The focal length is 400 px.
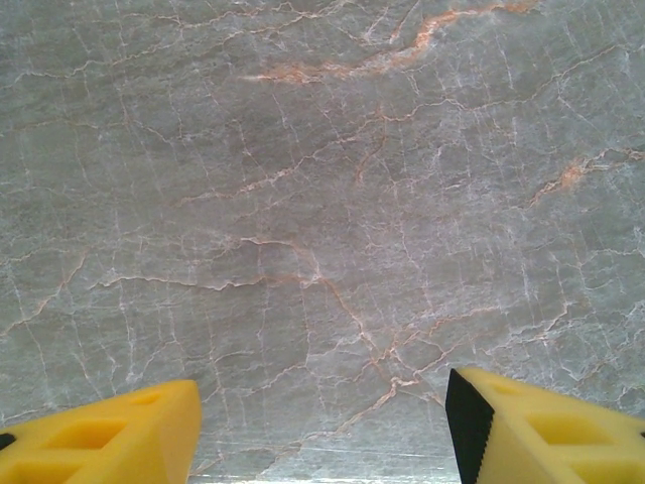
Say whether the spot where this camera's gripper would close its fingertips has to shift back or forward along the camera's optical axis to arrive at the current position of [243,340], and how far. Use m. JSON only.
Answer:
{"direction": "forward", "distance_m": 0.092}

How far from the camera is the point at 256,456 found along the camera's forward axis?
0.603ft

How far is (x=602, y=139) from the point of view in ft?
0.741

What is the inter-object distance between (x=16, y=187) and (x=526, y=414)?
0.205 meters

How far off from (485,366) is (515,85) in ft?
0.505

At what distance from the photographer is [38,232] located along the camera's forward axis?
0.173 metres

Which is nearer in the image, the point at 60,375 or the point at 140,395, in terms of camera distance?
the point at 140,395

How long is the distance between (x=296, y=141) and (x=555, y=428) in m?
0.158

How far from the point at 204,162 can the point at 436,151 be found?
118 mm

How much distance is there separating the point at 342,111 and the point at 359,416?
15.2cm

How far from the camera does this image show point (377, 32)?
20.5 cm

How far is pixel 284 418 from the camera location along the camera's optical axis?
18.7 centimetres

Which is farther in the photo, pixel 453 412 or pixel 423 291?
pixel 423 291

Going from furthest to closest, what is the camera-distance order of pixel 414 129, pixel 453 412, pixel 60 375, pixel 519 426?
pixel 414 129, pixel 60 375, pixel 453 412, pixel 519 426

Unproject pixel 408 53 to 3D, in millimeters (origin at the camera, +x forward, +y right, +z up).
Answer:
(208, 48, 100)

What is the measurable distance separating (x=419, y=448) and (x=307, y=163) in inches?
6.01

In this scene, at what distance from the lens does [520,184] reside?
21.5cm

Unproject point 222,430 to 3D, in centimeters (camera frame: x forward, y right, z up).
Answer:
(18.2, -4.4, -8.6)

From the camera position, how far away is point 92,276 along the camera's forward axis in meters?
0.176

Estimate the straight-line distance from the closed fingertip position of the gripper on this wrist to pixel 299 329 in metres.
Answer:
0.097

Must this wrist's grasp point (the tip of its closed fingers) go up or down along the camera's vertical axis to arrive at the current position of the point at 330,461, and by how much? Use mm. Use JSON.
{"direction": "down", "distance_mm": 70}

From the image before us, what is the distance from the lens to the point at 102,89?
18.0 centimetres

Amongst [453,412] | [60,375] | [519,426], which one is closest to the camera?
[519,426]

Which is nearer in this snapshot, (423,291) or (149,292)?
(149,292)

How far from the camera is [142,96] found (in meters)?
0.183

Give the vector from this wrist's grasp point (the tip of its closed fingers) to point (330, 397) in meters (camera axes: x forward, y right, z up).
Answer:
(0.098, 0.005, -0.040)

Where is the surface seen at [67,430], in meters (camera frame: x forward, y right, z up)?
(0.069, -0.044, -0.033)
